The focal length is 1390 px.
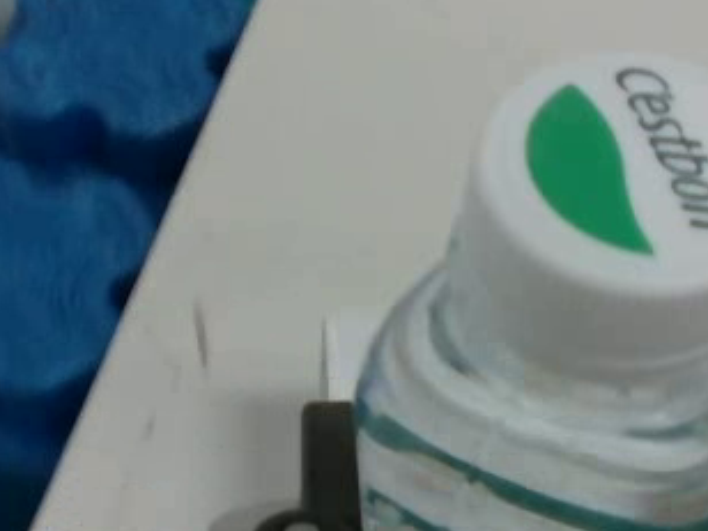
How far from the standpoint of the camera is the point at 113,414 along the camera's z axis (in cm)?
51.6

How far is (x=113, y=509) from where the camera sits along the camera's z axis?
1.610ft

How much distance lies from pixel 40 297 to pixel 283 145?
4.88 inches

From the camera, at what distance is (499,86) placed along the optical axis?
639 millimetres

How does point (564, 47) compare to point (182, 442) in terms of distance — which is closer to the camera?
point (182, 442)

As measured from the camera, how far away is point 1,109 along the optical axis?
0.656 metres

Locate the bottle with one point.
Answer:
(580,421)

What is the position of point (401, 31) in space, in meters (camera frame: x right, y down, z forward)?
(0.022, -0.111, 0.660)

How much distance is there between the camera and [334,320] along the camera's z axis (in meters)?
0.444

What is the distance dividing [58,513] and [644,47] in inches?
13.78

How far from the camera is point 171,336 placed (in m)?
0.540

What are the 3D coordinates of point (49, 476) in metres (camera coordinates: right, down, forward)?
(-0.127, 0.089, 0.576)

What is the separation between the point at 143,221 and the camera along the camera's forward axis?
0.609m

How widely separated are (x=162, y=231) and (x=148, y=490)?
0.124 metres

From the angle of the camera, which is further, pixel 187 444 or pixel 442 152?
pixel 442 152

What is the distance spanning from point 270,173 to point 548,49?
0.152 metres

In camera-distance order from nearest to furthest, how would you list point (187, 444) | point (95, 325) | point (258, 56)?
point (187, 444)
point (95, 325)
point (258, 56)

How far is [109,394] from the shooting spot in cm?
52.2
